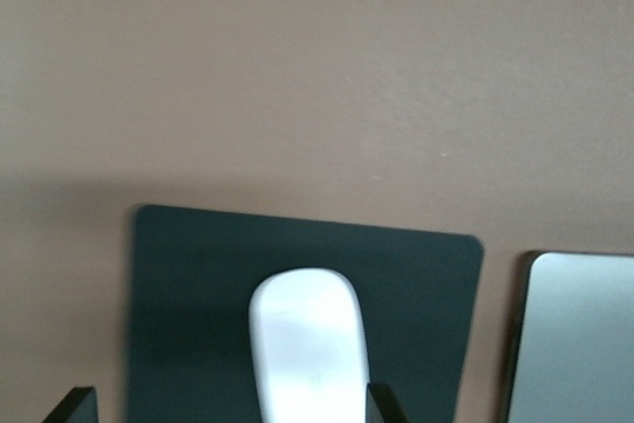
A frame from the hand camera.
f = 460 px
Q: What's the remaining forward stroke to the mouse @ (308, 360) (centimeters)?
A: 9.7 centimeters
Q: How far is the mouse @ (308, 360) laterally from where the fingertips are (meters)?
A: 0.037 meters to the right
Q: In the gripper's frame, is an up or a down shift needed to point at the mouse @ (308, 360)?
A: down
